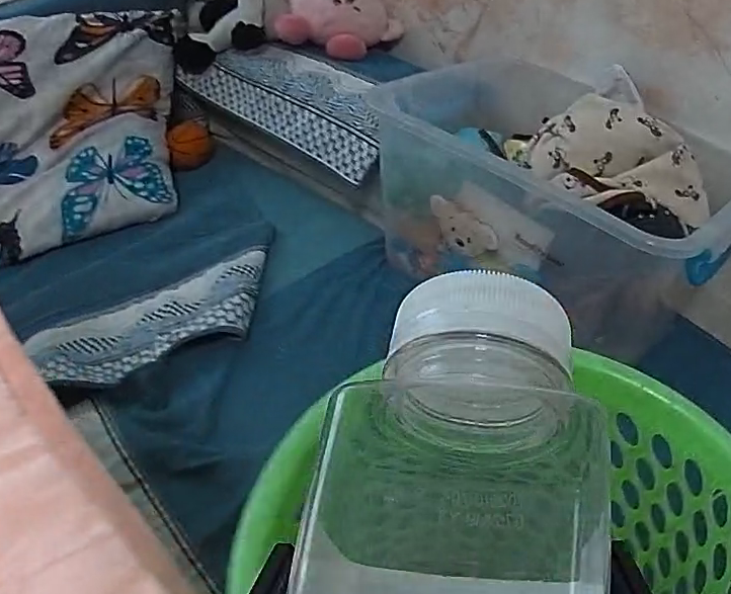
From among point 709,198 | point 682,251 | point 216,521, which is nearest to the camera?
point 682,251

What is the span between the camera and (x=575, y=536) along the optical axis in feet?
0.307

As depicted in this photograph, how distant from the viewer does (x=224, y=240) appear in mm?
922

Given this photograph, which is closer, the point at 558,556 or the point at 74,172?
the point at 558,556

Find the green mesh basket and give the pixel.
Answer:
[710, 479]

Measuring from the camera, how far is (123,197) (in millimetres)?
952

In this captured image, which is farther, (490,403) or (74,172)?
(74,172)

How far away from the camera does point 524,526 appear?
9.5cm

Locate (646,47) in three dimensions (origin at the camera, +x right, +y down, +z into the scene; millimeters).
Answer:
(362, -354, 738)

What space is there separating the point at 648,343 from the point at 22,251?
0.923m

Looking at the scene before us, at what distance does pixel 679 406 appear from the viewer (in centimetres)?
29.5

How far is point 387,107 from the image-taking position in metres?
0.713

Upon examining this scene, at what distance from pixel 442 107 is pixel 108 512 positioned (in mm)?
729

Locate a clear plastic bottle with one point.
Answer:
[447, 519]

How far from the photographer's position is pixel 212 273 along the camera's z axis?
84.6 cm

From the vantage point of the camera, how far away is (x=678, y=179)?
2.085ft

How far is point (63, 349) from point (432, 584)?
767 mm

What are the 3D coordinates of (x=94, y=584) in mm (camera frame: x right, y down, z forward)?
(-113, 110, 216)

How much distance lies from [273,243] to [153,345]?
10.33 inches
